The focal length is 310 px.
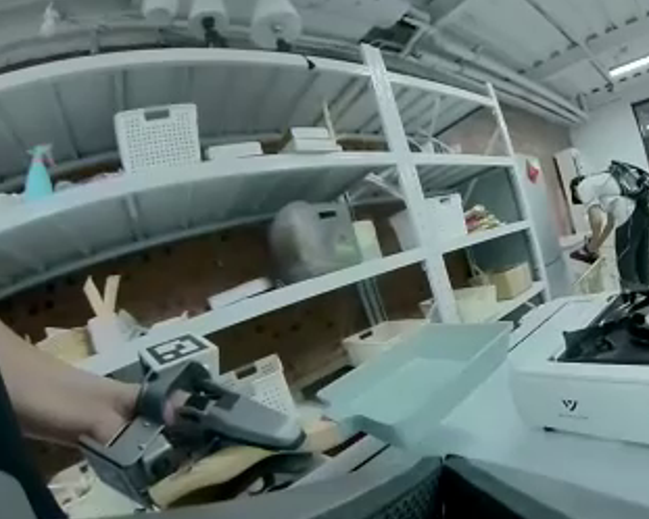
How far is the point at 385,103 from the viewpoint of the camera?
1.339 metres

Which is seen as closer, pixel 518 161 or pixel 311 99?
pixel 311 99

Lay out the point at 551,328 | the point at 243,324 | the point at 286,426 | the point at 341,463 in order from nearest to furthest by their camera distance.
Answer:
1. the point at 286,426
2. the point at 341,463
3. the point at 551,328
4. the point at 243,324

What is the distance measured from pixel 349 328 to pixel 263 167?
1049 mm

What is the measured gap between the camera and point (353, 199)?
189.4 centimetres

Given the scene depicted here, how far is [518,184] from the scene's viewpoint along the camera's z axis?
1.772 m

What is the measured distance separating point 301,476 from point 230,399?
0.094 metres

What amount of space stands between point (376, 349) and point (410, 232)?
2.307 ft

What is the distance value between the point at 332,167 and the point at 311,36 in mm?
1349

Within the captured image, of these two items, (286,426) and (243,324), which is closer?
(286,426)

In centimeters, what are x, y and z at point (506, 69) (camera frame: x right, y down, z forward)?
(162.6, -197.8, 257.4)

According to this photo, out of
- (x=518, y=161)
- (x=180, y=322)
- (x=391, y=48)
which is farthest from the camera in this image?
(x=391, y=48)

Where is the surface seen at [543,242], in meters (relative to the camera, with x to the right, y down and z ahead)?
(1.494, -0.156, 1.836)

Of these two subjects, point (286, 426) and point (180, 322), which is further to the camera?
point (180, 322)

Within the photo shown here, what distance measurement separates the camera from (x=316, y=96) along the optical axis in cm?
147.3

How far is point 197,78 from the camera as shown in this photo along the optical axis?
44.51 inches

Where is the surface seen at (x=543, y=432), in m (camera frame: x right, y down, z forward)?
(0.208, 0.176, 0.232)

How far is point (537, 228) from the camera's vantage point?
1.819m

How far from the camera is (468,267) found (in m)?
2.266

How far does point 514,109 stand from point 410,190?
3.334 meters

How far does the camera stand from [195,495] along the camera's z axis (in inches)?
8.89

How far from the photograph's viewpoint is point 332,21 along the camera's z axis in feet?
6.040

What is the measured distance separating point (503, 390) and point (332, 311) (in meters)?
1.433
